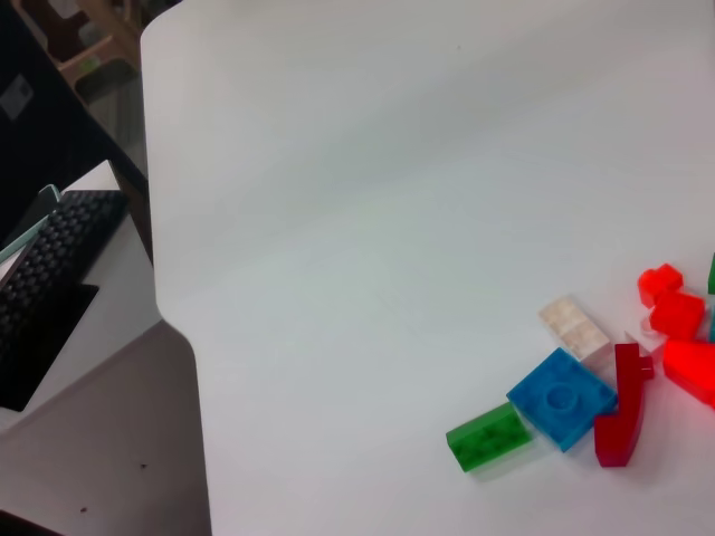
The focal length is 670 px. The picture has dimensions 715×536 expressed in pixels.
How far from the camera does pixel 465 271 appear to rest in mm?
353

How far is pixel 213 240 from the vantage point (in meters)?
0.460

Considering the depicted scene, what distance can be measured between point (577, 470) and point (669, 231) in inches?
4.78

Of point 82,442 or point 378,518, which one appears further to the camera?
point 82,442

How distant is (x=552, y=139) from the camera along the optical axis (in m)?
0.380

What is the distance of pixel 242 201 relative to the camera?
1.543ft

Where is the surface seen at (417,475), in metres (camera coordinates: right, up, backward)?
(0.024, -0.091, -0.302)

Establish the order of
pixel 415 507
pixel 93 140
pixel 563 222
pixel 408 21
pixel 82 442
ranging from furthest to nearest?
pixel 93 140
pixel 82 442
pixel 408 21
pixel 563 222
pixel 415 507

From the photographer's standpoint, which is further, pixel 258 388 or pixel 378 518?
pixel 258 388

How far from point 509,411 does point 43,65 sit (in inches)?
35.94

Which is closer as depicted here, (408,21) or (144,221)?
(408,21)

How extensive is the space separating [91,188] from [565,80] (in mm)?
813

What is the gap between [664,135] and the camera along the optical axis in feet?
1.145

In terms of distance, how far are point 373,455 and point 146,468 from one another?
27.08 inches

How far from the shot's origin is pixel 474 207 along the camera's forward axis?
1.234 ft

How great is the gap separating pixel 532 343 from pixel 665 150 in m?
0.123

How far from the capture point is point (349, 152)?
17.71 inches

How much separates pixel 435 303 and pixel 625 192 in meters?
0.109

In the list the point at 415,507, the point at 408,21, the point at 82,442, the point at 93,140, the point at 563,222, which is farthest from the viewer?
the point at 93,140

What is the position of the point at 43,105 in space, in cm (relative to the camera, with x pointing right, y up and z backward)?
(-45.3, 23.5, -96.4)

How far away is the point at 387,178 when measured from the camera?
0.420 meters

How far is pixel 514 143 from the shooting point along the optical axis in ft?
1.282

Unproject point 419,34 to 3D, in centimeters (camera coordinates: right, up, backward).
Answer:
(4.0, 17.2, -49.1)
